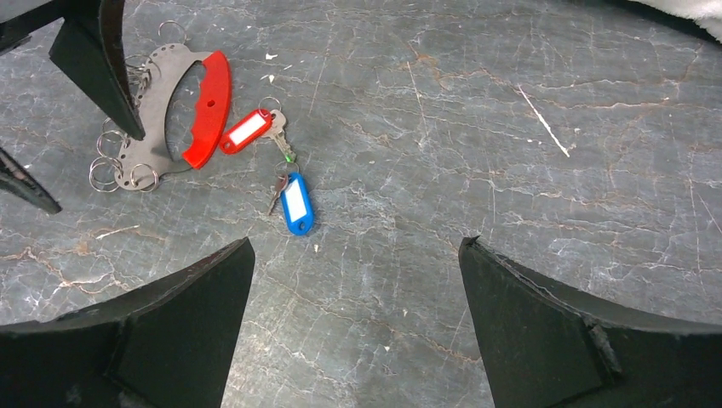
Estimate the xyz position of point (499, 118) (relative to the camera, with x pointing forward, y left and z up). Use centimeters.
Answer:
(27.2, -10.4, 6.4)

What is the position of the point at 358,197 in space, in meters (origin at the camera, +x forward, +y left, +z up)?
(0.262, 0.000, 0.005)

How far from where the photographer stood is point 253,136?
0.949 ft

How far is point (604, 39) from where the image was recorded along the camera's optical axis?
0.943 ft

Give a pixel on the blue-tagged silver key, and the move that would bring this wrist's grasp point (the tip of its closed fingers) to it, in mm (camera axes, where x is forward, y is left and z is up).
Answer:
(296, 204), offset (109, 42, 17)

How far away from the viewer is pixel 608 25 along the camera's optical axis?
292 mm

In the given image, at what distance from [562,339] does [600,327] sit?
1.2 centimetres

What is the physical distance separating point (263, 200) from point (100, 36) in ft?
0.46

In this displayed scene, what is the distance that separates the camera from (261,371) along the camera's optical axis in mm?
226

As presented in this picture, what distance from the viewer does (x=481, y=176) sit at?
0.843ft

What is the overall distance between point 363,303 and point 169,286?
0.15m

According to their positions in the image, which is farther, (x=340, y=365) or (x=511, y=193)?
(x=511, y=193)

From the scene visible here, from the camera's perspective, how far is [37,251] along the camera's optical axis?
27.8cm

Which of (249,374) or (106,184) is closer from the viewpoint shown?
(249,374)

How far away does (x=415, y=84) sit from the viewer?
11.55 inches

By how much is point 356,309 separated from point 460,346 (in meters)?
0.07

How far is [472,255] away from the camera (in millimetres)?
133

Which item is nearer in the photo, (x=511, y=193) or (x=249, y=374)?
(x=249, y=374)
